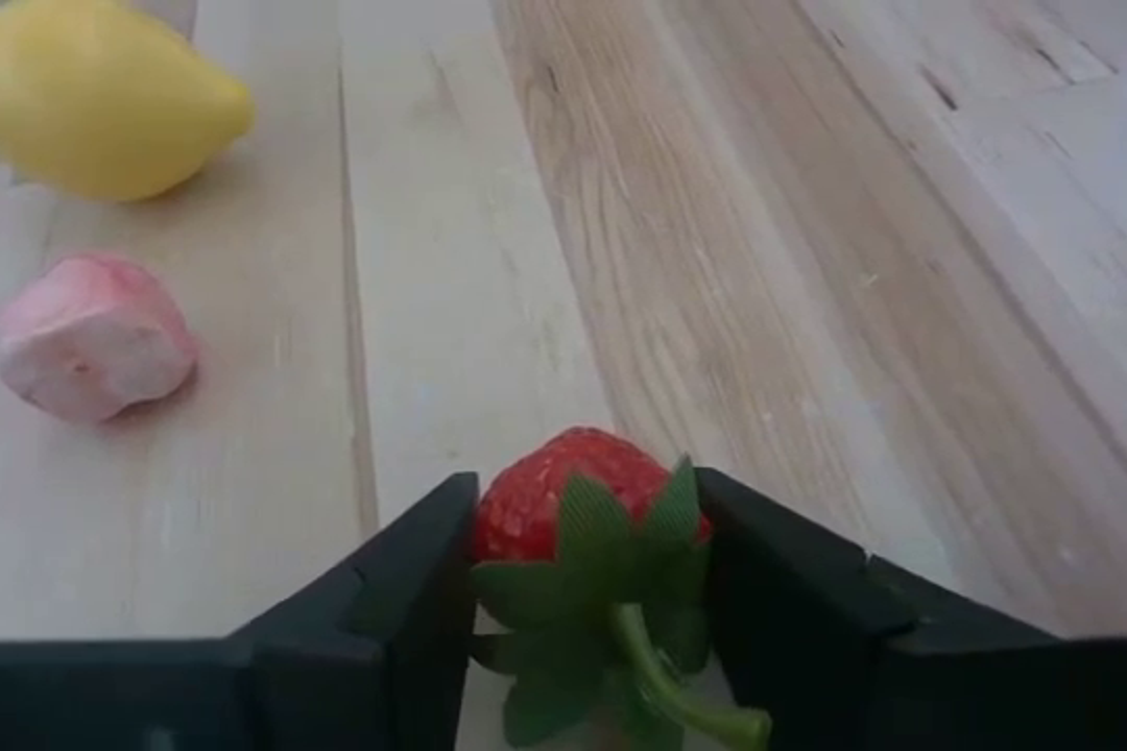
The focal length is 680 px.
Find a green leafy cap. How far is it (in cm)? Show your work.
Position in the image: (612, 574)
Edge pixels: (483, 604), (700, 604)
Apparent span = 700 − 483 = 217 px
Physical span ≈ 2.8 cm
Distance = focal length × physical span ÷ apparent span = 680 × 2.8 ÷ 217 = 8.8 cm
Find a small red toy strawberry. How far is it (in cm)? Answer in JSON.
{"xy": [568, 497], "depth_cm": 8.2}
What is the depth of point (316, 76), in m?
0.182
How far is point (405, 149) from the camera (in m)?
0.163
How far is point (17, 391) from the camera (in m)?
0.119
